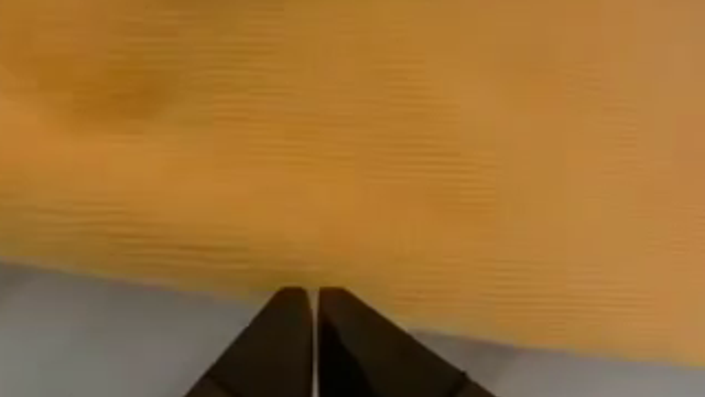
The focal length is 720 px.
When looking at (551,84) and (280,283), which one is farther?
(551,84)

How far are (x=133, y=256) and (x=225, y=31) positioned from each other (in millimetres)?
39

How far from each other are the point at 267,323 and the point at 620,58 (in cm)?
9.8

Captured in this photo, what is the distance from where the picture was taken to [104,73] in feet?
0.354

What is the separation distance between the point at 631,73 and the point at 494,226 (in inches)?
1.68

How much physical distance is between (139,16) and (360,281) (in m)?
0.059

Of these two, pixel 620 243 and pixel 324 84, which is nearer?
pixel 324 84

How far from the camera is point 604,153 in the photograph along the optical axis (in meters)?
0.150

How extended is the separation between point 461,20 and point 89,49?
0.219 ft

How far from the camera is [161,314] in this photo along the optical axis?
0.123m

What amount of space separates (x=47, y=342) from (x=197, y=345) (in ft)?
0.086

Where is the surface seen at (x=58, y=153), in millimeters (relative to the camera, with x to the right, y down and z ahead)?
(-45, -7, 104)

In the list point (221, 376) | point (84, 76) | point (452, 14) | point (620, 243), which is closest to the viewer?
point (221, 376)

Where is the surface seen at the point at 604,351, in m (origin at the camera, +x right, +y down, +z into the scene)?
(0.052, 0.032, 0.157)

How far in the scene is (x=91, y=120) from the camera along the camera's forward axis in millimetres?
108

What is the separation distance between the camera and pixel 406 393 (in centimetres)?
7.1

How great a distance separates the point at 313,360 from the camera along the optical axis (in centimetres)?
8.4

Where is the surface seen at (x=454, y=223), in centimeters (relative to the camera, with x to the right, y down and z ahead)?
(1.8, 0.5, 13.6)

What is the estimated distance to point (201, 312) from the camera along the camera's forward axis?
0.126 metres

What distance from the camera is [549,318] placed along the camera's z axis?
14.8 centimetres

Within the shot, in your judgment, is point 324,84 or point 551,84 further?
point 551,84

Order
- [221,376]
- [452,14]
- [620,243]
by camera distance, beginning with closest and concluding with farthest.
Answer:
1. [221,376]
2. [452,14]
3. [620,243]

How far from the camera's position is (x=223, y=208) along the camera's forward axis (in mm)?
116
